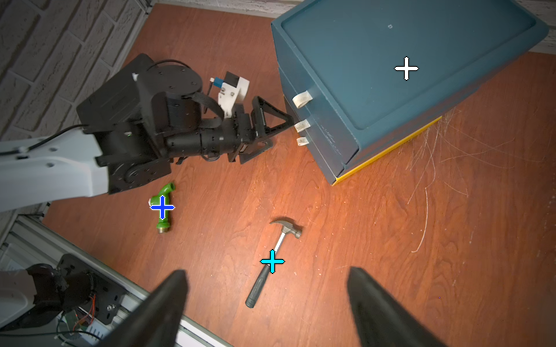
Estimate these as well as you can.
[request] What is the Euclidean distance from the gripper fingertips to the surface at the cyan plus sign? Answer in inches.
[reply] 12.2 in
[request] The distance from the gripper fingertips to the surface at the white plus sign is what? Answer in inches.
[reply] 8.9 in
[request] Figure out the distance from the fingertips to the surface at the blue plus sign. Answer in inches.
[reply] 16.6 in
